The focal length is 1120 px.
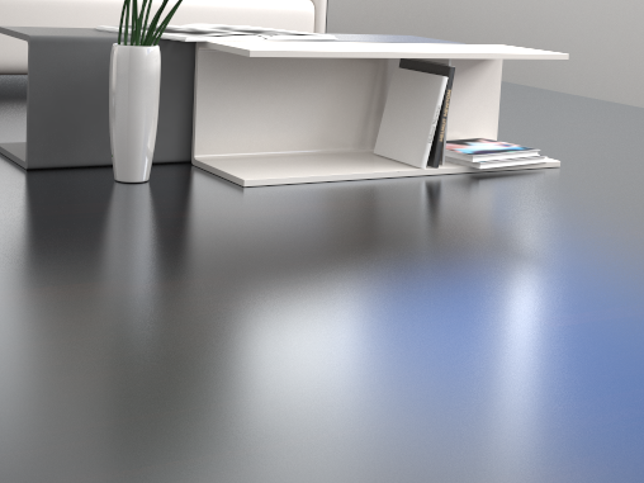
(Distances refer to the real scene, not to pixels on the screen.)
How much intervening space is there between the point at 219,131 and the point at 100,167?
308 mm

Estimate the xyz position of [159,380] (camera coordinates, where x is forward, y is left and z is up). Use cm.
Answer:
(140, 20, -17)

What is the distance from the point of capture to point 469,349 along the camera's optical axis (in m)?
1.56

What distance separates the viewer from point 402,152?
9.50 ft

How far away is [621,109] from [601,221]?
2274 millimetres

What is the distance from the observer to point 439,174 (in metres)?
2.85

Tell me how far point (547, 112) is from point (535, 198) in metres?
1.78

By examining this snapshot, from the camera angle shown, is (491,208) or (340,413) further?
(491,208)

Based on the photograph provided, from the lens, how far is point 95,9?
416cm

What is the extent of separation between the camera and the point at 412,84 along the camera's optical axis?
290cm

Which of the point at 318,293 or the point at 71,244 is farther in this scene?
the point at 71,244

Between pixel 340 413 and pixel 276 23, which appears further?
pixel 276 23

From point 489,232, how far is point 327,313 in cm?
66

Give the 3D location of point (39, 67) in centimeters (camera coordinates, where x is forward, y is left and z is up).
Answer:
(260, 65, 40)

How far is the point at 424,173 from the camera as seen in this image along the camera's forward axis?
2827 millimetres

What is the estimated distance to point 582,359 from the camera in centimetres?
154

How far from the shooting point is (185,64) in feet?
9.11

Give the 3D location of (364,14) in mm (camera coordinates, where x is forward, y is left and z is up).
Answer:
(6645, -253, 1368)

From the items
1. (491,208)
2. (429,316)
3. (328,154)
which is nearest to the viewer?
(429,316)

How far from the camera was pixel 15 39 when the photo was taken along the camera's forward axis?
4.05 m

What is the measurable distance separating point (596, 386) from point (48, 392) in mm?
673

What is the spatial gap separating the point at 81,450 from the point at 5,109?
2605 mm

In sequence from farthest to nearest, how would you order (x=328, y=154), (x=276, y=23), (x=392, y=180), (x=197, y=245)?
(x=276, y=23), (x=328, y=154), (x=392, y=180), (x=197, y=245)
